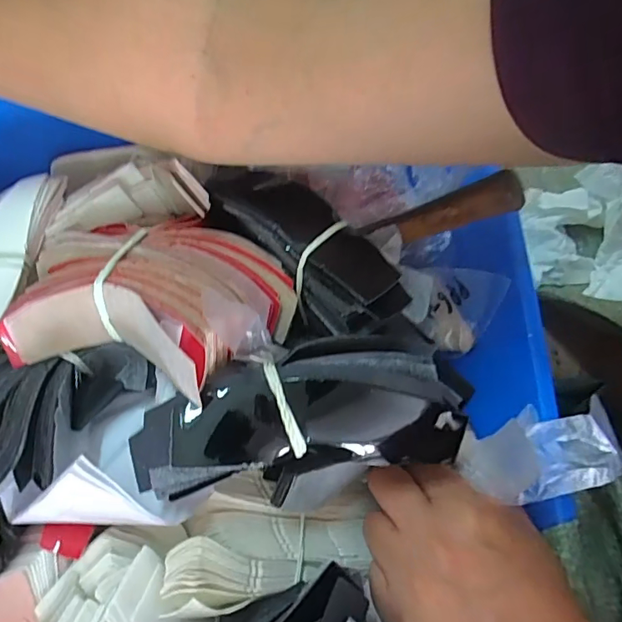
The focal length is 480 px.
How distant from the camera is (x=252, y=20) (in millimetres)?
210

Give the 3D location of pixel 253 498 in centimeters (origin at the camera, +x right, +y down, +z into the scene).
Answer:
(-3.4, 10.2, 27.2)

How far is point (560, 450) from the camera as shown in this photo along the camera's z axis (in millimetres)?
266

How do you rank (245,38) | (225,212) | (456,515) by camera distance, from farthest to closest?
1. (225,212)
2. (456,515)
3. (245,38)

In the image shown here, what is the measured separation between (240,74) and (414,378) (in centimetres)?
16.6

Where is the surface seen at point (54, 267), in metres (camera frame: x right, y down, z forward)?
(-0.166, -0.028, 0.286)

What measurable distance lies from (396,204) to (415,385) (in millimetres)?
147

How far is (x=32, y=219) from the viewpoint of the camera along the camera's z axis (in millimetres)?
308

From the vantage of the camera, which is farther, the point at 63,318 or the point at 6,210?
the point at 6,210

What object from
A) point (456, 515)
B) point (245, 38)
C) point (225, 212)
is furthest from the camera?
point (225, 212)

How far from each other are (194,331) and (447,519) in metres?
0.151

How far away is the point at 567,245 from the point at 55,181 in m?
0.458

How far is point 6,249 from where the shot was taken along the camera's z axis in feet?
0.963

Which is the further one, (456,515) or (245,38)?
(456,515)

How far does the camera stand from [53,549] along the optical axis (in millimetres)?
260

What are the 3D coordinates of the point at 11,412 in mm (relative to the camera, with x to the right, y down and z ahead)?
(-168, 56, 250)

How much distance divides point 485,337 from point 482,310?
0.018 meters

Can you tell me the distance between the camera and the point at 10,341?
0.262m

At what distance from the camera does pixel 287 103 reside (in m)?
0.214

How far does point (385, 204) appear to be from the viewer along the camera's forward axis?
0.345 metres

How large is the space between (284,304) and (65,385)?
0.448 feet

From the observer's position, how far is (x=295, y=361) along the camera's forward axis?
0.245 meters
